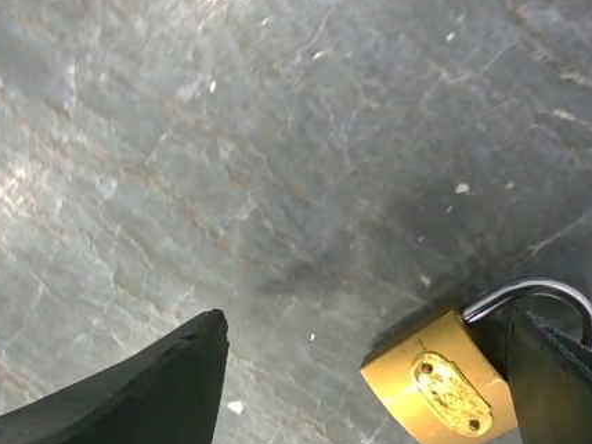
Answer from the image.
**Question:** How far off is the point at (346,201) from whoever took this picture?
(a) 1.9 inches
(b) 5.8 inches
(c) 3.4 inches
**Answer:** b

**Question:** need distance the point at (239,298) to the point at (411,313)
(a) 3.9 inches
(b) 1.9 inches
**Answer:** b

**Question:** For this image, is the camera closer to the point at (385,166) or not, when compared with the point at (239,298)?
(a) No
(b) Yes
**Answer:** b

**Question:** Any idea how far the point at (306,367) is from the point at (385,166)?
(a) 0.9 inches
(b) 2.5 inches
(c) 4.2 inches
(d) 1.5 inches
**Answer:** b

**Question:** Compute the depth difference, the point at (306,367) minus the point at (119,403).
(a) 7.9 inches
(b) 3.1 inches
(c) 4.9 inches
**Answer:** b

**Question:** Depth of the point at (411,313) from the viewer?
(a) 6.0 inches
(b) 11.4 inches
**Answer:** a

**Question:** What's the distance from my viewpoint to the point at (556,172)?
(a) 10.5 inches
(b) 2.4 inches
(c) 5.1 inches
(d) 1.2 inches
**Answer:** c

